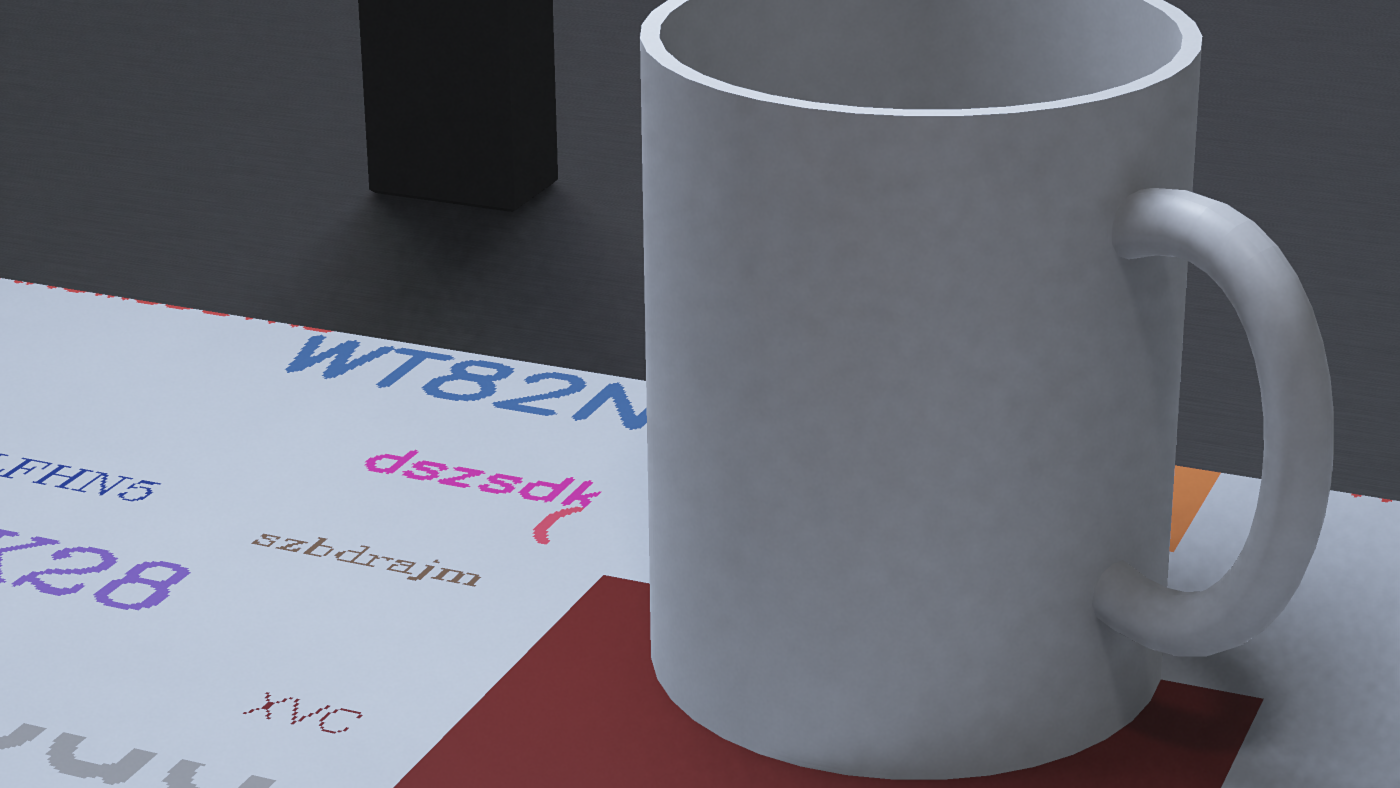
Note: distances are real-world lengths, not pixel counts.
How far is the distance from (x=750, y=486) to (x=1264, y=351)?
0.268 ft

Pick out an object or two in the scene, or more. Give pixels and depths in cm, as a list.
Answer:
- mug (942, 376): 41.7 cm

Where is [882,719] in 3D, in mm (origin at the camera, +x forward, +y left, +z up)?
(441, -28, -51)

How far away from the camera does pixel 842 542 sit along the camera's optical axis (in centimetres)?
43.1

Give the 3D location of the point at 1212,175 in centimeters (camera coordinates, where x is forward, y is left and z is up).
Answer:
(258.2, -46.8, 19.9)

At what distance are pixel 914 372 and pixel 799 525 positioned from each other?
32mm

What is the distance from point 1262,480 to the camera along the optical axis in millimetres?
413

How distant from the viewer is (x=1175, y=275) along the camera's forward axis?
17.19 inches

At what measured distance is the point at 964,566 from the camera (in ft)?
1.41

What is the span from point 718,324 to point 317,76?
251.2 cm

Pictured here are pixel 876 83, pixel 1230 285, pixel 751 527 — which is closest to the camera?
pixel 1230 285

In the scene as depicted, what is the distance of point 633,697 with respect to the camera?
470 mm

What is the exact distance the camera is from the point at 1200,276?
92.46 inches

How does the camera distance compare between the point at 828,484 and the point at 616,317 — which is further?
the point at 616,317

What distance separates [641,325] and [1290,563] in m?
1.85

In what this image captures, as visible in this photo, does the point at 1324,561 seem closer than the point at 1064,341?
No

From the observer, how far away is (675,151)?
1.402ft

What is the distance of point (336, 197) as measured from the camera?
100.33 inches
